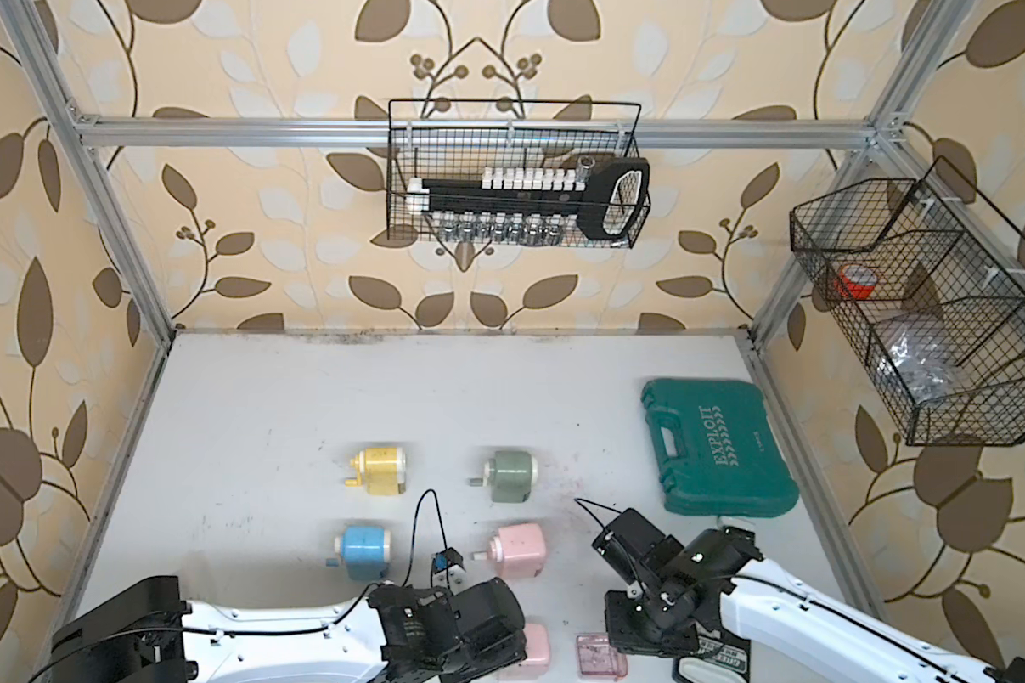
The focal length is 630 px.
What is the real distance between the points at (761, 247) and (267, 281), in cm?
89.5
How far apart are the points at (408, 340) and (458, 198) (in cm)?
42.7
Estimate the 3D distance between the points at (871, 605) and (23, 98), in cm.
143.6
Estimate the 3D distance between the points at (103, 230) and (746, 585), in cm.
106.5
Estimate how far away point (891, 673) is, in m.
0.46
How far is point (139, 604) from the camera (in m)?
0.45
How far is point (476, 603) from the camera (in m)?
0.60
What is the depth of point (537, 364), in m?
1.22
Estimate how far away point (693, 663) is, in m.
0.83
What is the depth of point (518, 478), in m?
0.94
